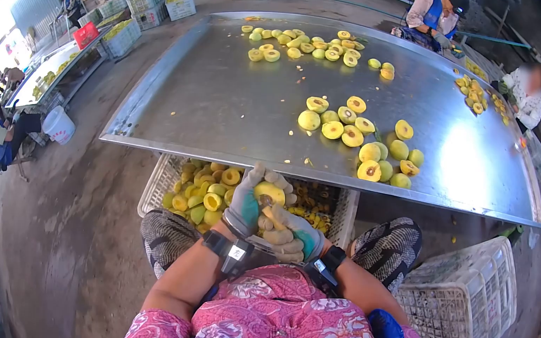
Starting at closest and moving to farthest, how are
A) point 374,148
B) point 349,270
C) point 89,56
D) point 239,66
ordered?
point 349,270
point 374,148
point 239,66
point 89,56

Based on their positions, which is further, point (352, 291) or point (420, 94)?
point (420, 94)

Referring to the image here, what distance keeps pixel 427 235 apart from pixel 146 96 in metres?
1.415

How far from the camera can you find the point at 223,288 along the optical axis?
0.341m

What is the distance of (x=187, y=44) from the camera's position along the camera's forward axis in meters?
0.916

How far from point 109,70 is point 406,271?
278.6 cm

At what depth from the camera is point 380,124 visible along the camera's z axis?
0.636 meters

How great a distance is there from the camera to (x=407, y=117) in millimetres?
665

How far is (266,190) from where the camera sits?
390mm

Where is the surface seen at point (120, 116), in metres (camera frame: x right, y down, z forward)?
(-0.566, -0.205, 0.658)

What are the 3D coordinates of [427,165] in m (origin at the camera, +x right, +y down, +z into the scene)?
(0.517, -0.018, 0.571)

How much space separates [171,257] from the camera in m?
0.437

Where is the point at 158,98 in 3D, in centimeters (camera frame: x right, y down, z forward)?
(-43.7, -28.5, 73.6)

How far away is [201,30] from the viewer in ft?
3.308

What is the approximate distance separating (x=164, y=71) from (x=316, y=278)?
0.968 m

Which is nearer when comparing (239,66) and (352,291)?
(352,291)

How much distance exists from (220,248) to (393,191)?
0.424 m

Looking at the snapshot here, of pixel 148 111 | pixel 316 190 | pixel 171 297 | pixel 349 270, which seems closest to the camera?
pixel 171 297

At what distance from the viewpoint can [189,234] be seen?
0.496m

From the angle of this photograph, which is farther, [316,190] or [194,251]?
[316,190]

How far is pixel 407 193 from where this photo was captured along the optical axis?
469mm

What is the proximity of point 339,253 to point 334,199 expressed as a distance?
56.6 cm

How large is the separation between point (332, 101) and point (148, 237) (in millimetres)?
689
